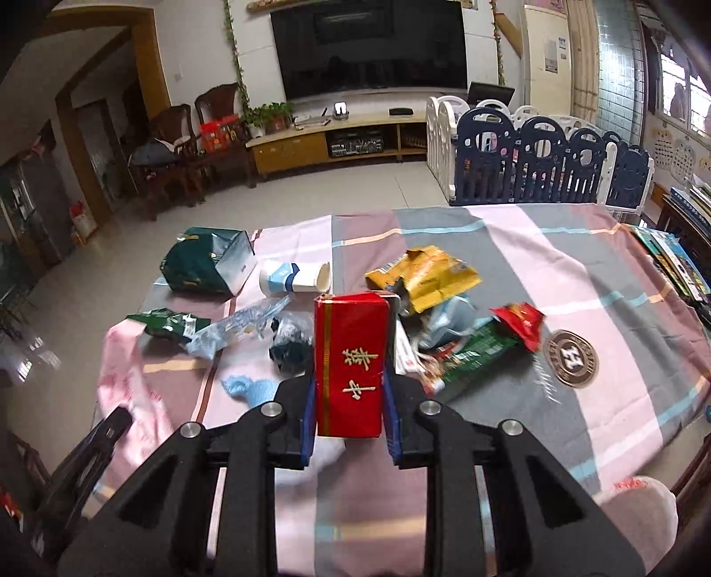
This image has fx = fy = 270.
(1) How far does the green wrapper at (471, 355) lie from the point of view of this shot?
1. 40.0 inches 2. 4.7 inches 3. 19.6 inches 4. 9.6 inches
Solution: 4
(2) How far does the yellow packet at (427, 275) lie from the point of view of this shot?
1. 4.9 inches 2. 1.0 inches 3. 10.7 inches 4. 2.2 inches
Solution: 3
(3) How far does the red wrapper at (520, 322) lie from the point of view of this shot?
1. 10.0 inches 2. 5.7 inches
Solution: 1
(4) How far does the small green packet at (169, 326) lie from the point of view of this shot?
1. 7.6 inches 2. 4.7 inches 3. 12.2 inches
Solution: 3
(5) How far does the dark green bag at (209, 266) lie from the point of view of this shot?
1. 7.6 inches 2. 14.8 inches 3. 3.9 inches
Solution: 2
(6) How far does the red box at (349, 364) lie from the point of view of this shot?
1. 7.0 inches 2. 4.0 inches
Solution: 2
